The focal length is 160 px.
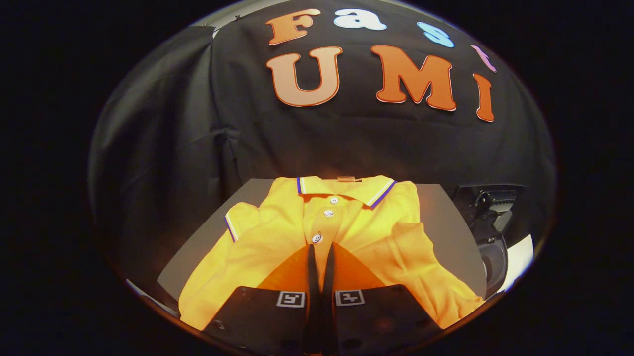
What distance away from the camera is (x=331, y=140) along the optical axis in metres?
0.66

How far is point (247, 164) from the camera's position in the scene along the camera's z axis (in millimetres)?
766

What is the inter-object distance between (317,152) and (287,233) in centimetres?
57.8

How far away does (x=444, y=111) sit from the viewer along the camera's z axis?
1.525 ft

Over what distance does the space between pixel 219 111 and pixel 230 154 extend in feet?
0.89

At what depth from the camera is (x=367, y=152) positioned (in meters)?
0.66

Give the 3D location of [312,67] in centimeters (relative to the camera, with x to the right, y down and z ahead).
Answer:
(-3.7, -53.2, 48.5)

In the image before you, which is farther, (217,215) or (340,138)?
(340,138)

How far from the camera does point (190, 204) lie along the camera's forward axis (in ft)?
1.74

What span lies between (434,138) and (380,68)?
1.348ft

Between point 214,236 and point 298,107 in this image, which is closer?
point 214,236

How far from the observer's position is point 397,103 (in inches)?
20.04

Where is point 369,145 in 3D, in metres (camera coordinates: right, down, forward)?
(0.203, -0.173, 0.636)

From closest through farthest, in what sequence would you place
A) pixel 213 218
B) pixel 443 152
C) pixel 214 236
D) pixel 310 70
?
pixel 214 236 → pixel 213 218 → pixel 310 70 → pixel 443 152

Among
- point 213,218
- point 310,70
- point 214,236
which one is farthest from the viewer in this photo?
point 310,70

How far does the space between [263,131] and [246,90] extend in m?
0.26

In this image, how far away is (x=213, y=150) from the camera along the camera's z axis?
23.70 inches

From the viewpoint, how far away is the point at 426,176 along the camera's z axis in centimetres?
65.7

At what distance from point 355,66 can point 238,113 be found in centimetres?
58.0

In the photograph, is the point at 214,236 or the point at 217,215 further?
the point at 217,215

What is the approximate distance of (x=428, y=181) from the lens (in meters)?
0.67

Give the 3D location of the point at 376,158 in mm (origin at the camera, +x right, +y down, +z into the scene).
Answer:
(241, -110, 664)

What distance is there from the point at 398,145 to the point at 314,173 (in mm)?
420
